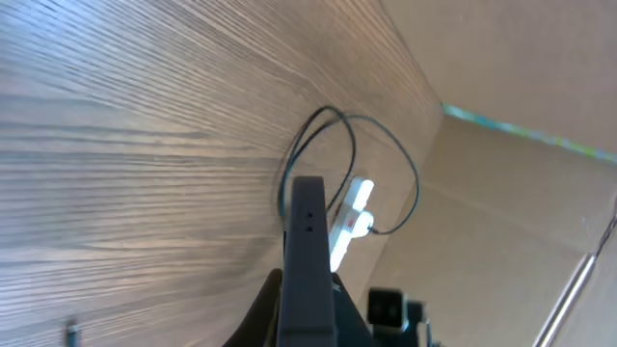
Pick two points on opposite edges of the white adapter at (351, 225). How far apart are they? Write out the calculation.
True span ≈ 6.9 cm
Edges: (335, 218), (367, 233)
Span in pixels = sqrt((367 - 335)^2 + (233 - 218)^2) = 35 px
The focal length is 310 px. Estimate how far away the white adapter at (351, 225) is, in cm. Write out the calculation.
Distance from the camera = focal length * true span / span in pixels = 310 * 6.9 / 35 = 61.1 cm
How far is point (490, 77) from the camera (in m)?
0.567
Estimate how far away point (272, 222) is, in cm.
46.3
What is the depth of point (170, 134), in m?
0.286
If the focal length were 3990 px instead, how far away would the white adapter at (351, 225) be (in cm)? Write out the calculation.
Distance from the camera = focal length * true span / span in pixels = 3990 * 6.9 / 35 = 786.6 cm
